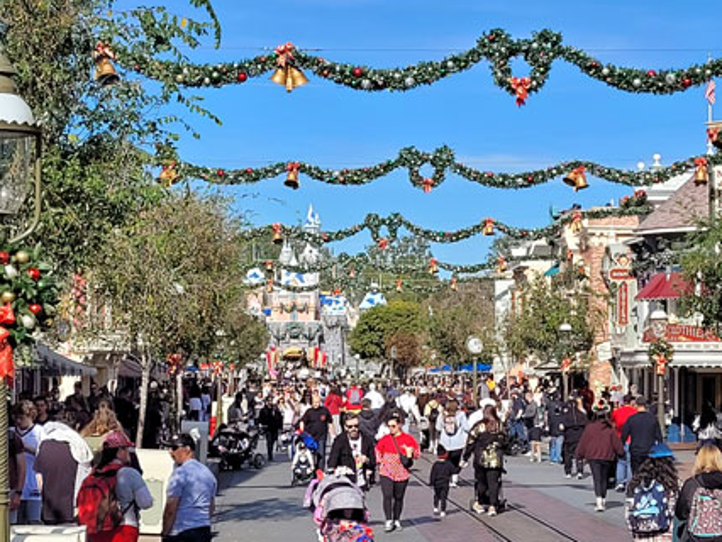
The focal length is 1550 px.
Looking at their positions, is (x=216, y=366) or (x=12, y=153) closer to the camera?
(x=12, y=153)

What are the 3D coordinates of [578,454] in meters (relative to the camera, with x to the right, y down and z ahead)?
(3.48, 2.94, 24.74)

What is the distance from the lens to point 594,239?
2908 inches

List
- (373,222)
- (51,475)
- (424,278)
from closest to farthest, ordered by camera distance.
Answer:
1. (51,475)
2. (373,222)
3. (424,278)

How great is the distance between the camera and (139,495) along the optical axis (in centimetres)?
1259

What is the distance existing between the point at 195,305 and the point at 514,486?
771 cm

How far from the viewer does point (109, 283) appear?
2068 centimetres

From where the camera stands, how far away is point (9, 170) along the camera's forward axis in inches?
348

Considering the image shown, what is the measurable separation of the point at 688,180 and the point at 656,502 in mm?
50162

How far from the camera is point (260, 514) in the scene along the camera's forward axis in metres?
23.9

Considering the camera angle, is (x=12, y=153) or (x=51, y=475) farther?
(x=51, y=475)

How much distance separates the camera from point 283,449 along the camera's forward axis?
46.6 metres

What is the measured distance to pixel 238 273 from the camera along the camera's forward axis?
39.4 metres

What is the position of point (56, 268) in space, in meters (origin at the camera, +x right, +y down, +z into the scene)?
(-2.95, -0.02, 15.05)

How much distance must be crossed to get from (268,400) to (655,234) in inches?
905

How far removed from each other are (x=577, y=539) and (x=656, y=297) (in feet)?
106

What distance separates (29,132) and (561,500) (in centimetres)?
1951

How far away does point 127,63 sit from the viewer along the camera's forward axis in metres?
15.8

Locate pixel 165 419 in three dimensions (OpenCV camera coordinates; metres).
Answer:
(-5.09, 3.86, 40.30)

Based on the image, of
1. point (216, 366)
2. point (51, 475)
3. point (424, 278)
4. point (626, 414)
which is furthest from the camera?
point (424, 278)

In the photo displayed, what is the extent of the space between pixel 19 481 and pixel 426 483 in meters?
16.8

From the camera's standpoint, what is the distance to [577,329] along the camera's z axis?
61.7 metres
